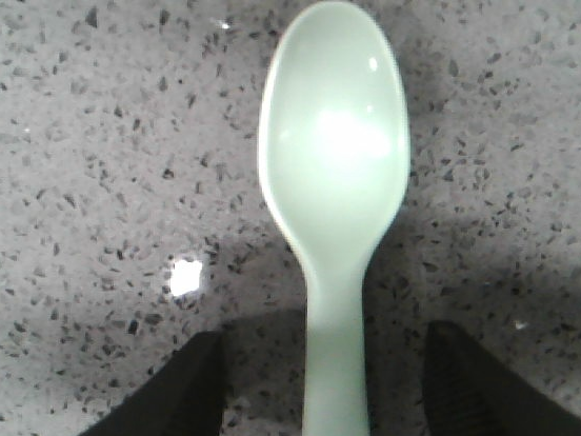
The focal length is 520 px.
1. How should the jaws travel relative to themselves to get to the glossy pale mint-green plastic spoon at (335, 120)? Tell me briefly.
Estimate: 0.3 cm right, 5.2 cm up and 1.8 cm forward.
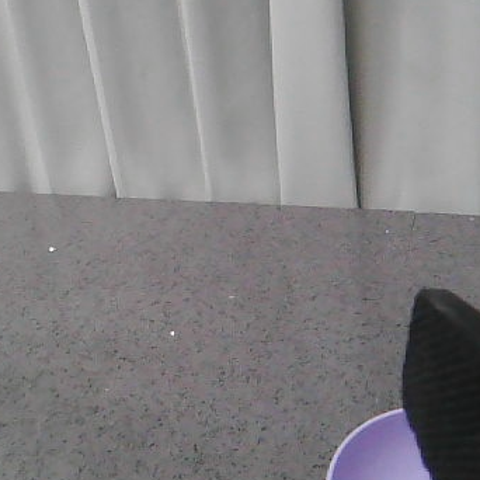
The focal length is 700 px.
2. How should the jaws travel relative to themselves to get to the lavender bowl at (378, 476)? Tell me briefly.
Estimate: 10.9 cm right, 25.9 cm down and 22.7 cm forward.
